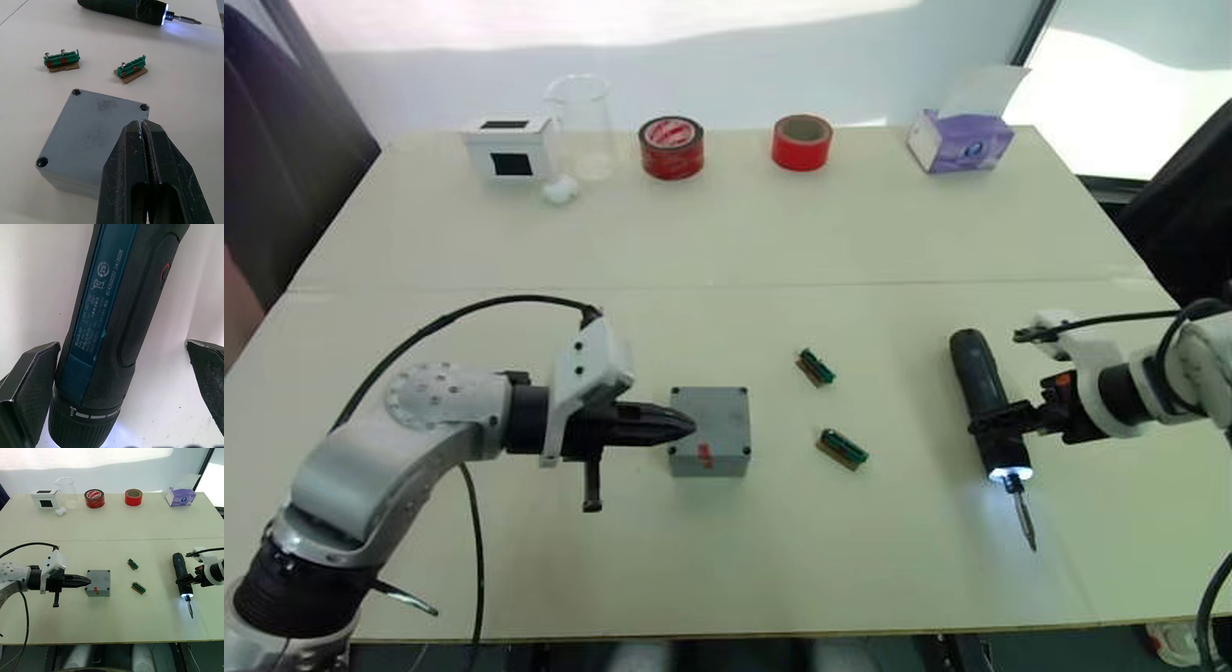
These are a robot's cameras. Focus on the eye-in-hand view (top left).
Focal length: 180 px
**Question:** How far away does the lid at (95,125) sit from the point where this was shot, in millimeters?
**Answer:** The z-distance from the camera to the lid at (95,125) is 147 millimeters.

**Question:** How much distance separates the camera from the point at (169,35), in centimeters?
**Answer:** The point at (169,35) is at a depth of 35.4 centimeters.

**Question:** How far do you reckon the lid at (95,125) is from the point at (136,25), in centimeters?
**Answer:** The straight-line distance between the lid at (95,125) and the point at (136,25) is 28.9 centimeters.

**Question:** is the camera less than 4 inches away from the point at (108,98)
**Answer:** No.

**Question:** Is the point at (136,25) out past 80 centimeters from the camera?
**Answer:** No.

